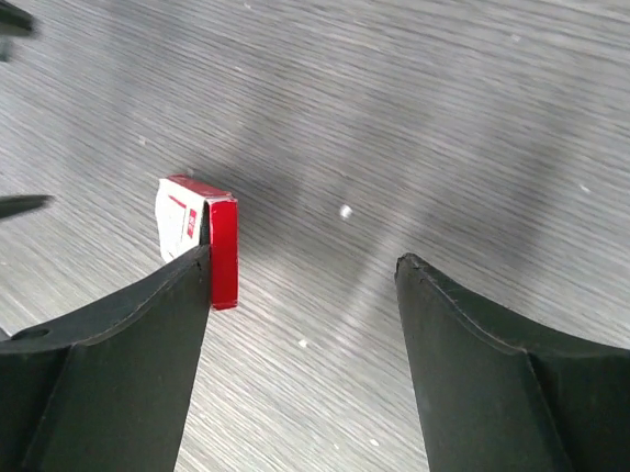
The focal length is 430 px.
Is my end effector aligned on the small red-and-white cardboard box @ (195, 213) inside 2 cm? -> No
How much reach is still needed along the approach axis to get level with the small red-and-white cardboard box @ (195, 213) (cm)? -> 1.9 cm
